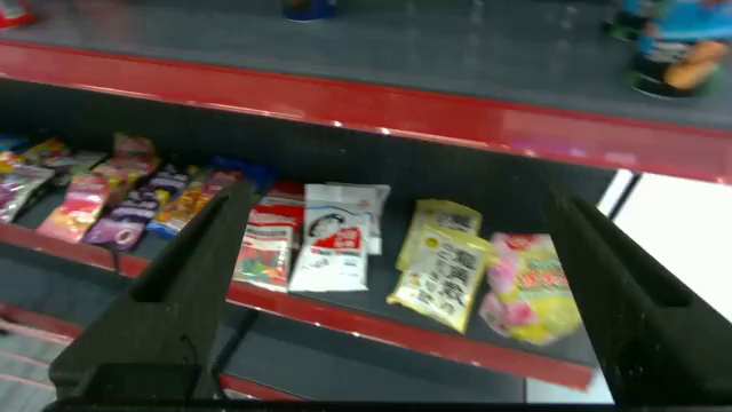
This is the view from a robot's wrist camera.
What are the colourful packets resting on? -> They are on a dark shelf with a red front edge.
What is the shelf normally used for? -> Displaying or storing goods
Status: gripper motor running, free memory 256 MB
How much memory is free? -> There is 256 MB of memory free.
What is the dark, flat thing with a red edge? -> Shelf
What's the distance from my viewpoint to the spot at pixel 106,151 (cm)? -> 100.8 centimetres
